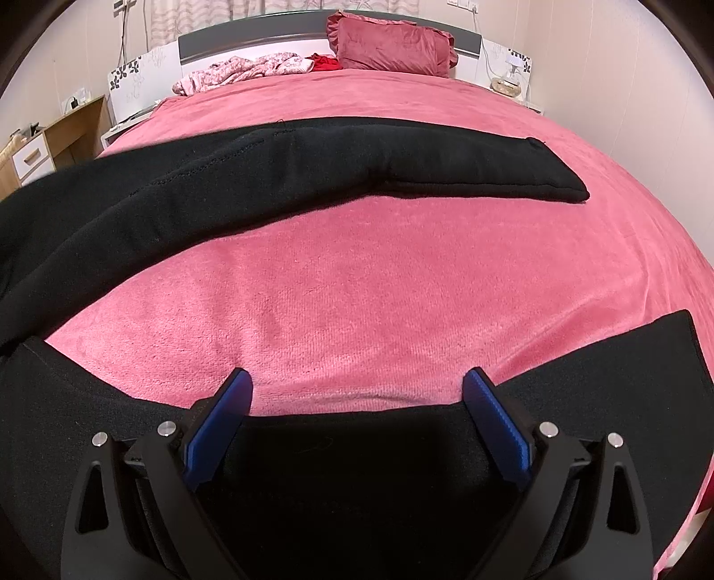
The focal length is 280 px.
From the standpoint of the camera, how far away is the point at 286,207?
0.510ft

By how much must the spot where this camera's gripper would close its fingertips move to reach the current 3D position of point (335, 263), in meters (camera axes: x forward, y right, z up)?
(0.009, -0.012, 0.055)

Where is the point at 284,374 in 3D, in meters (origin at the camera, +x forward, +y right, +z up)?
(0.104, -0.029, -0.030)

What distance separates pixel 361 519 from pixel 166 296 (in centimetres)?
13.5

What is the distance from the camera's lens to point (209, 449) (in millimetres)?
64

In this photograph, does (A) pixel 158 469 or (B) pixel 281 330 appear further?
(B) pixel 281 330

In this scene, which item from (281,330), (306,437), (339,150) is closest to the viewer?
(306,437)

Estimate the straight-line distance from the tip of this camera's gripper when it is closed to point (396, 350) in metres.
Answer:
0.029

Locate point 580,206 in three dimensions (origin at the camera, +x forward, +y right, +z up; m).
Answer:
(0.212, 0.242, 0.101)

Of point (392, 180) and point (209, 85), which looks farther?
point (209, 85)

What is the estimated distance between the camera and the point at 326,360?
0.107 metres

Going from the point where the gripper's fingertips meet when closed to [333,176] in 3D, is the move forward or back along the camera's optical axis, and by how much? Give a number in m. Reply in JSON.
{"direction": "forward", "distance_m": 0.028}

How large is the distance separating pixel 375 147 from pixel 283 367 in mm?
146

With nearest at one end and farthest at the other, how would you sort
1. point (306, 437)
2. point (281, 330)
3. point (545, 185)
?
1. point (306, 437)
2. point (281, 330)
3. point (545, 185)

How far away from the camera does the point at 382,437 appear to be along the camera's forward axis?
0.088 metres

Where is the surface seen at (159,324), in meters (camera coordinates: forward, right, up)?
(0.110, -0.098, -0.012)

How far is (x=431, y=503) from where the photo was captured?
7.0cm

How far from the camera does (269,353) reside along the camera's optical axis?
10.8 centimetres

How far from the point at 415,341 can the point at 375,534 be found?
78 mm

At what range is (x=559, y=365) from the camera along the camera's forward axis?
103 millimetres

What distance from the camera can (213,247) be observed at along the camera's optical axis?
143 millimetres

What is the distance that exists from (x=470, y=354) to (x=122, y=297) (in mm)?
189

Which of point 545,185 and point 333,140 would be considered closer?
point 333,140

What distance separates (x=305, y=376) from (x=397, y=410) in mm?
38

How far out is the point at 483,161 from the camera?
0.181 meters

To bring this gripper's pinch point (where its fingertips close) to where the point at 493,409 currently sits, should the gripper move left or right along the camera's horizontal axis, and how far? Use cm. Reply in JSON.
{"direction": "right", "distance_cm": 4.3}

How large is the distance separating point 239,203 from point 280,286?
63 mm
